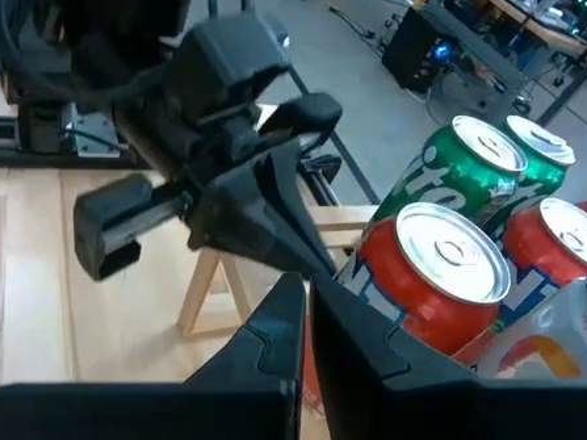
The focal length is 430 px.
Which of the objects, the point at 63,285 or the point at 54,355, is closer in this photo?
the point at 54,355

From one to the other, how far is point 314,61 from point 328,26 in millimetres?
821

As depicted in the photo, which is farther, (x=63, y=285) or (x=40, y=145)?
(x=40, y=145)

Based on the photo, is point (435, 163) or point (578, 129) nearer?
point (435, 163)

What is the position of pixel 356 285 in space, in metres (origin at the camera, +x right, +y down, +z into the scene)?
(0.028, 0.029, 0.192)

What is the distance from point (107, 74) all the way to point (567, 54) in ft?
10.635

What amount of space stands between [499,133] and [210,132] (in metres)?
0.195

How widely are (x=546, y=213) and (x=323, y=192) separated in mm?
427

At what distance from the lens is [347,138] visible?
8.240ft

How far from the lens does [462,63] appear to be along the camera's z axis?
3328 mm

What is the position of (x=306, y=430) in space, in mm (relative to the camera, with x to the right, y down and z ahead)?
(7, 116, 236)

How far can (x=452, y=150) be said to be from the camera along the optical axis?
0.883 feet

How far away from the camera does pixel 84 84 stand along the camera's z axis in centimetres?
25.5

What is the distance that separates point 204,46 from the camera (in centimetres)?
19.1

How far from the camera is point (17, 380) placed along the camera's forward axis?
33.8 cm

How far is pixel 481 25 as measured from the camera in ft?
10.667

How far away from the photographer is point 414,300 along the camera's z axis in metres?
0.173

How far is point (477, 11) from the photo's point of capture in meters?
3.298

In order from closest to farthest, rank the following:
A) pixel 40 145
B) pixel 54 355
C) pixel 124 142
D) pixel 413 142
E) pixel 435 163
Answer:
1. pixel 435 163
2. pixel 54 355
3. pixel 40 145
4. pixel 124 142
5. pixel 413 142

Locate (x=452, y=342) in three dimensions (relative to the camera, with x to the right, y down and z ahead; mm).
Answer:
(65, 50, 179)

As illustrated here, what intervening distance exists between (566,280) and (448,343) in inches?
3.54

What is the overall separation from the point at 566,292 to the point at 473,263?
1.57 inches

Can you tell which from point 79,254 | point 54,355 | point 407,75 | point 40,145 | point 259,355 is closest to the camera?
point 259,355
